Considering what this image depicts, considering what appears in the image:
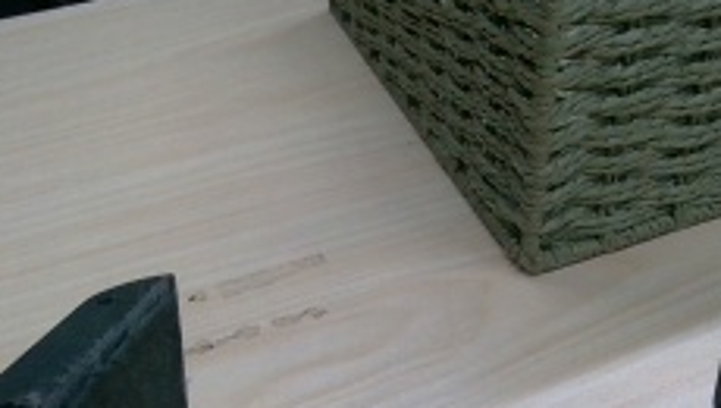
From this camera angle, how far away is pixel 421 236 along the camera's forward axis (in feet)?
0.857

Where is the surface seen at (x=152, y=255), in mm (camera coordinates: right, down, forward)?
(-82, 21, 270)

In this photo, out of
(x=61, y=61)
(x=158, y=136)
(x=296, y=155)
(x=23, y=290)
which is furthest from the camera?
(x=61, y=61)

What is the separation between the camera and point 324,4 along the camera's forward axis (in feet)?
1.463

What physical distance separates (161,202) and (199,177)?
0.022 meters

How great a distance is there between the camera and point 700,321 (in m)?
0.213

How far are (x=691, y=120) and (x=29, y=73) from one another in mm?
359

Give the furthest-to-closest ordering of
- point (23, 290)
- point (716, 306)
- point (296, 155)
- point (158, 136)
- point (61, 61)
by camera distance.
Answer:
point (61, 61) → point (158, 136) → point (296, 155) → point (23, 290) → point (716, 306)

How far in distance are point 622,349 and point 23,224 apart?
24.5cm

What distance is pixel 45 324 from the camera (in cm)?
24.6

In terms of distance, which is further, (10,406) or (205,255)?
(205,255)

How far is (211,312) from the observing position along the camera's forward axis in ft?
0.792

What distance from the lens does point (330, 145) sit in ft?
1.044

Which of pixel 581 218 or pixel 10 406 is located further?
pixel 581 218

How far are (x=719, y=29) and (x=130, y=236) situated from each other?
22.6 cm

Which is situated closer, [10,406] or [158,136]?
[10,406]

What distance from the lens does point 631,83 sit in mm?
206

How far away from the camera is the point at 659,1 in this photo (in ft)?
0.639

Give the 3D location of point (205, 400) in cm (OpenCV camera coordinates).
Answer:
(-4.9, 6.2, 21.1)

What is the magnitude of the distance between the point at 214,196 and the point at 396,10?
0.373 feet

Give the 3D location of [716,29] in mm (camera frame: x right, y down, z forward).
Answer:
(107, -52, 206)

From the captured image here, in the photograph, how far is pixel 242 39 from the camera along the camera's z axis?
0.420 meters

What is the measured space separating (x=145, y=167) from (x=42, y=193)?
1.82 inches
